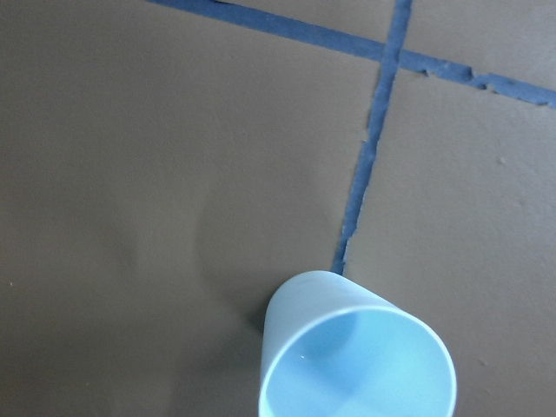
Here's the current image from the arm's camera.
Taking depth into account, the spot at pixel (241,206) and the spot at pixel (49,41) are 4.8 inches apart.
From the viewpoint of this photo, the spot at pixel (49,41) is 7.7 inches away.
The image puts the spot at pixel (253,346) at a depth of 9.1 inches.
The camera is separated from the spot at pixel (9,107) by 7.8 inches.
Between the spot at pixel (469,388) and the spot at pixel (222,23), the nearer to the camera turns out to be the spot at pixel (222,23).
